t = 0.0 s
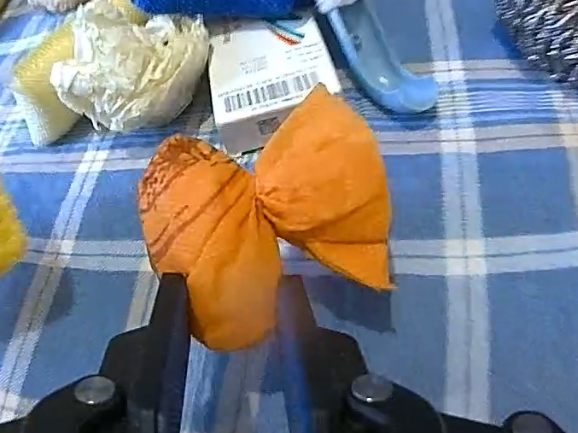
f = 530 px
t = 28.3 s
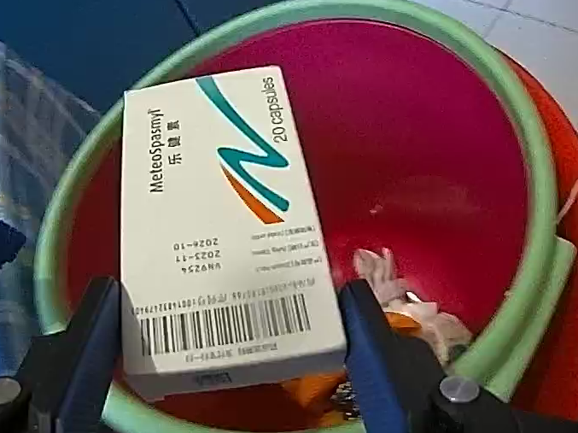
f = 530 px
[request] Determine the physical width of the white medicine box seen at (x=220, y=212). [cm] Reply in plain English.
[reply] The true width of the white medicine box seen at (x=220, y=212) is 4.9 centimetres.
